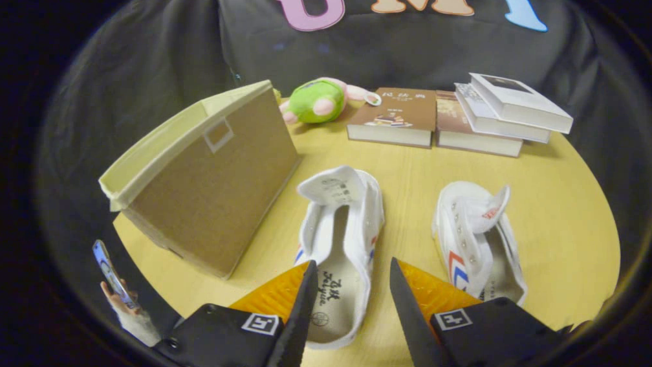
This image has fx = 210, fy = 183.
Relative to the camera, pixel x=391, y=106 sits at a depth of 17 in.
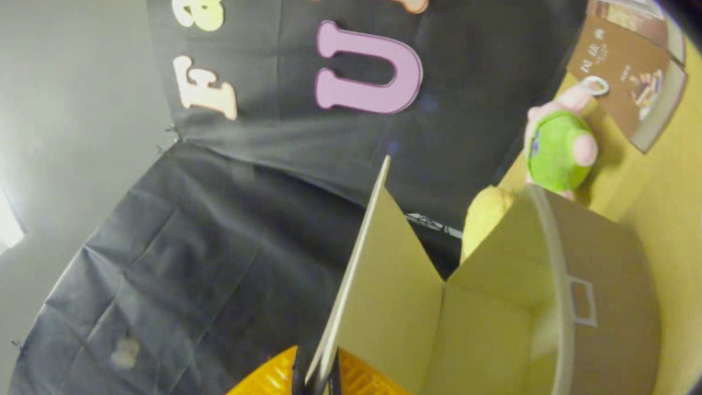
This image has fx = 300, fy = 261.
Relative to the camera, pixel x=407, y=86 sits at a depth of 29 in.
